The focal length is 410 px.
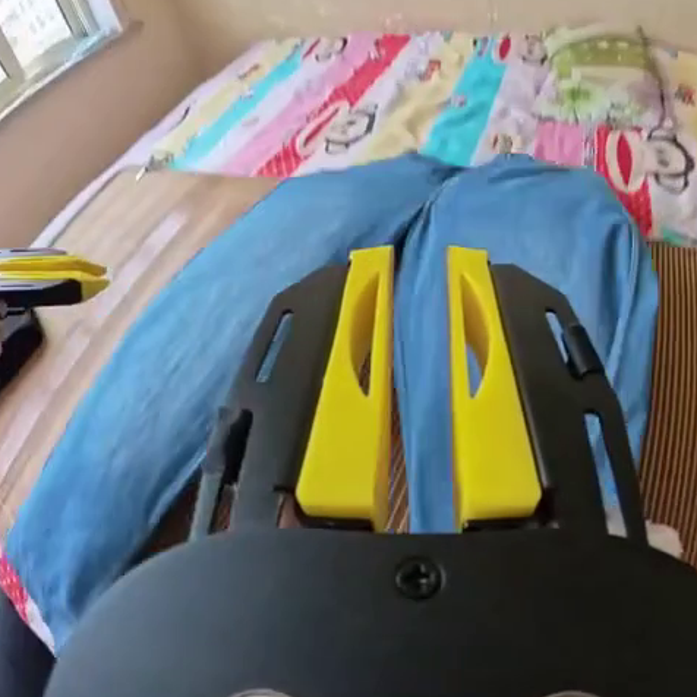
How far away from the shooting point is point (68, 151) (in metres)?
1.230

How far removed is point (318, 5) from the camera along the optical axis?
1081 mm

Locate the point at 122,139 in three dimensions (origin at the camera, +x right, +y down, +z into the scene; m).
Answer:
(-0.935, -0.769, 1.377)

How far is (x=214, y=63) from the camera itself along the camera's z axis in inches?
59.23

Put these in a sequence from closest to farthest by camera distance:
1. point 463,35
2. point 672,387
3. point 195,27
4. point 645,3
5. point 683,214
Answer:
1. point 672,387
2. point 683,214
3. point 645,3
4. point 463,35
5. point 195,27

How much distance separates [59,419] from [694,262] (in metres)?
0.992

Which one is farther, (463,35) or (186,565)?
(463,35)

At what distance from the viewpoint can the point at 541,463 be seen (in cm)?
6.6

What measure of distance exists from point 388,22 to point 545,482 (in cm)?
143.0

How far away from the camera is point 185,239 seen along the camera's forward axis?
2.444 feet

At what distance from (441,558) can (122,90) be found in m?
1.849

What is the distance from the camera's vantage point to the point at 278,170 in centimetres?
78.2

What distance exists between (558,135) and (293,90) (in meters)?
0.735

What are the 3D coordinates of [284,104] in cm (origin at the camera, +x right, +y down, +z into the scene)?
(-18.5, -62.2, 94.5)

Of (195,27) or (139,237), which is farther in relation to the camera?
(195,27)

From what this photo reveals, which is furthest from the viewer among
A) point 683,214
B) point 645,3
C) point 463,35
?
point 463,35

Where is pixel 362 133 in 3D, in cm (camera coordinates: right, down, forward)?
(2.1, -44.1, 77.6)

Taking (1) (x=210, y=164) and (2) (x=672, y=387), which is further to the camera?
(1) (x=210, y=164)

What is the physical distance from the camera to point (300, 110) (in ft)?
2.977

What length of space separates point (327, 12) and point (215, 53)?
641 millimetres

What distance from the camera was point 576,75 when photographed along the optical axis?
2.150 feet

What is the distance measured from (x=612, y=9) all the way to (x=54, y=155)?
188.2 cm

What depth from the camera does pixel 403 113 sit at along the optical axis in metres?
0.783
